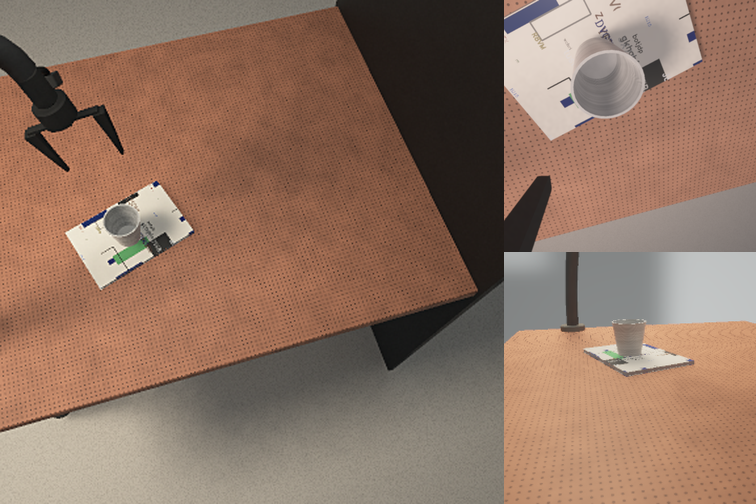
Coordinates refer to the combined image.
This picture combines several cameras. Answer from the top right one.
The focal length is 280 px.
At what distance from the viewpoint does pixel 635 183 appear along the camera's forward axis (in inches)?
20.63

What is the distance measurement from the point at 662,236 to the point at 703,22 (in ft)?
6.78

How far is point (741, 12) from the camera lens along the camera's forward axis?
38.5cm

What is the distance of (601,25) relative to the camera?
0.34m

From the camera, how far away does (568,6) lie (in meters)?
0.32

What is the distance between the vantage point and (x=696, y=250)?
8.011ft

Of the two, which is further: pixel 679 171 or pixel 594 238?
pixel 594 238

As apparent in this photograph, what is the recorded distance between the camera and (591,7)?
1.064 feet

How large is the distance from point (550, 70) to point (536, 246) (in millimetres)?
1821

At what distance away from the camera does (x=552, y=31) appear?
0.33 meters

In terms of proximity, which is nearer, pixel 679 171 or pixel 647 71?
pixel 647 71

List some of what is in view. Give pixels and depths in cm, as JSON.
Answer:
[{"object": "book", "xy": [555, 37], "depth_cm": 33.3}, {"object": "cup", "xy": [605, 79], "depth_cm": 36.9}]

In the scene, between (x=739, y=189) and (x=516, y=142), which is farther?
(x=739, y=189)

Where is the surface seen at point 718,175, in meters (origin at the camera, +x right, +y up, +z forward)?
(0.178, -0.099, 0.573)

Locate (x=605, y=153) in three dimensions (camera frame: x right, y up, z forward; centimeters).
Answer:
(-3.9, -4.5, 46.5)

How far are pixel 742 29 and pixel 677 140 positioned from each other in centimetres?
19.9

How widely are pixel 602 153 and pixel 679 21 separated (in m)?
0.23

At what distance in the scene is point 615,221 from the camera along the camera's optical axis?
1.93m
